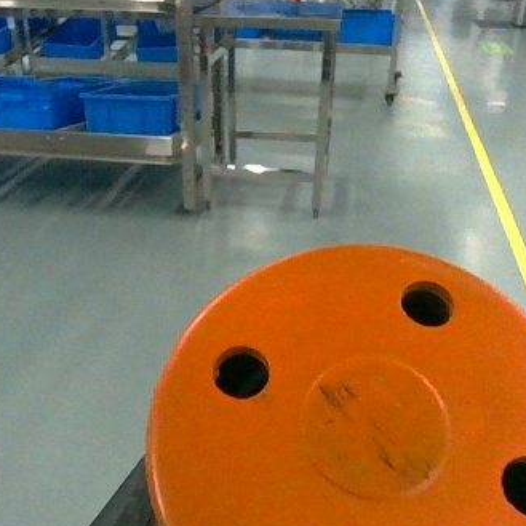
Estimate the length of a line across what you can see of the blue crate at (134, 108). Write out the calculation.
Physical size ≈ 34.9 cm
Endpoints: (85, 108), (178, 108)
Apparent size = 178 − 85 = 93 px
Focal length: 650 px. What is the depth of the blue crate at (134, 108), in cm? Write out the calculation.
Distance from the camera = focal length × physical size ÷ apparent size = 650 × 34.9 ÷ 93 = 243.9 cm
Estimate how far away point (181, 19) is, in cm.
226.9
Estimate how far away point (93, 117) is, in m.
2.433
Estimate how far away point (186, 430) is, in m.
0.066
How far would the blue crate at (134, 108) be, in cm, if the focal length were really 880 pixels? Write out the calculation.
Distance from the camera = focal length × physical size ÷ apparent size = 880 × 34.9 ÷ 93 = 330.2 cm
